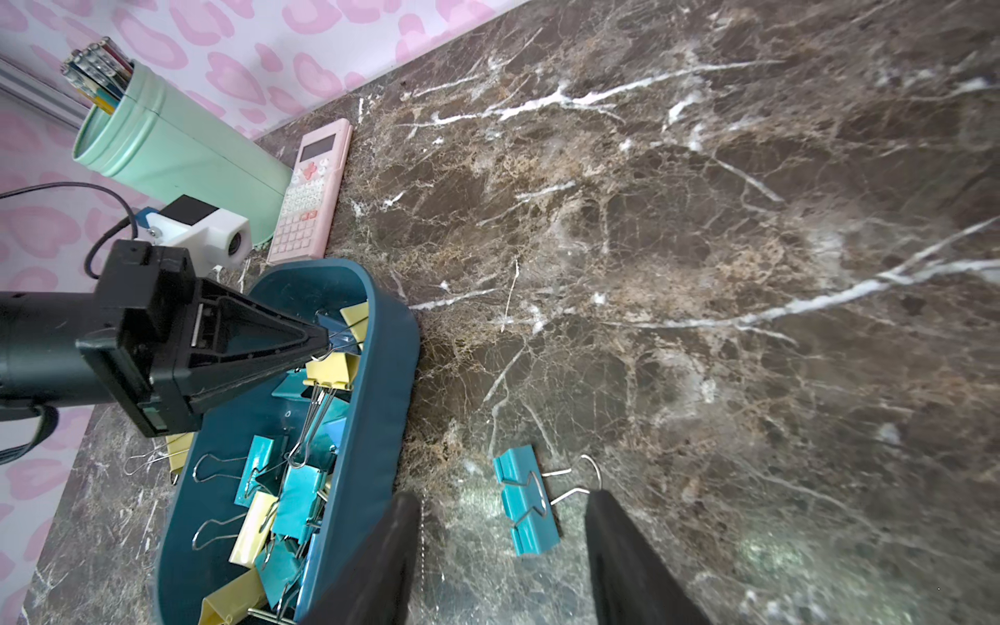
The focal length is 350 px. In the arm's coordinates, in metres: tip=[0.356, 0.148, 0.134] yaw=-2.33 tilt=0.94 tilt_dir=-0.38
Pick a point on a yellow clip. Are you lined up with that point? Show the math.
Yellow clip: at (331, 372)
Spot straight below the gripper: (596, 490)
Offset right in the picture ~ -0.195 m
Offset up in the picture ~ 0.074 m
Picture right, in the arm's axes = (cos(yaw), sin(yaw)) = (cos(-2.33), sin(-2.33)) = (-0.688, -0.725)
Picture up, in the arm's axes = (-sin(yaw), cos(yaw)) = (0.725, -0.688)
Move = offset right * picture right + offset up * picture up = -0.195 * (-0.688, -0.725) + 0.074 * (0.725, -0.688) = (0.188, 0.090) m
Goal = tip + move = (0.356, 0.148) + (0.188, 0.090) = (0.544, 0.238) m
Length of the move = sqrt(0.188**2 + 0.090**2) = 0.208 m
Lined up (within 0.02 m)? 0.208 >= 0.02, so no
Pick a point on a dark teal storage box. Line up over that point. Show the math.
Dark teal storage box: at (307, 287)
Spot straight below the gripper: (596, 490)
Offset right in the picture ~ -0.222 m
Offset up in the picture ~ 0.142 m
Picture right, in the arm's axes = (cos(yaw), sin(yaw)) = (cos(-2.33), sin(-2.33)) = (-0.688, -0.725)
Picture up, in the arm's axes = (-sin(yaw), cos(yaw)) = (0.725, -0.688)
Move = offset right * picture right + offset up * picture up = -0.222 * (-0.688, -0.725) + 0.142 * (0.725, -0.688) = (0.256, 0.063) m
Goal = tip + move = (0.356, 0.148) + (0.256, 0.063) = (0.612, 0.211) m
Length of the move = sqrt(0.256**2 + 0.063**2) = 0.264 m
Lined up before the move (within 0.02 m)? 0.264 >= 0.02, so no
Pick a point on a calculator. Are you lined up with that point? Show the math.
Calculator: at (317, 172)
Spot straight below the gripper: (596, 490)
Offset right in the picture ~ -0.275 m
Offset up in the picture ~ 0.296 m
Picture right, in the arm's axes = (cos(yaw), sin(yaw)) = (cos(-2.33), sin(-2.33)) = (-0.688, -0.725)
Picture up, in the arm's axes = (-sin(yaw), cos(yaw)) = (0.725, -0.688)
Move = offset right * picture right + offset up * picture up = -0.275 * (-0.688, -0.725) + 0.296 * (0.725, -0.688) = (0.404, -0.004) m
Goal = tip + move = (0.356, 0.148) + (0.404, -0.004) = (0.760, 0.144) m
Length of the move = sqrt(0.404**2 + (-0.004)**2) = 0.404 m
Lined up (within 0.02 m)? 0.404 >= 0.02, so no
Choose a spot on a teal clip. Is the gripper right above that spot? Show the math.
Teal clip: at (303, 480)
Spot straight below the gripper: (596, 490)
Offset right in the picture ~ -0.202 m
Offset up in the picture ~ 0.000 m
Picture right, in the arm's axes = (cos(yaw), sin(yaw)) = (cos(-2.33), sin(-2.33)) = (-0.688, -0.725)
Picture up, in the arm's axes = (-sin(yaw), cos(yaw)) = (0.725, -0.688)
Move = offset right * picture right + offset up * picture up = -0.202 * (-0.688, -0.725) + 0.000 * (0.725, -0.688) = (0.139, 0.146) m
Goal = tip + move = (0.356, 0.148) + (0.139, 0.146) = (0.495, 0.294) m
Length of the move = sqrt(0.139**2 + 0.146**2) = 0.202 m
Lined up (within 0.02 m)? 0.202 >= 0.02, so no
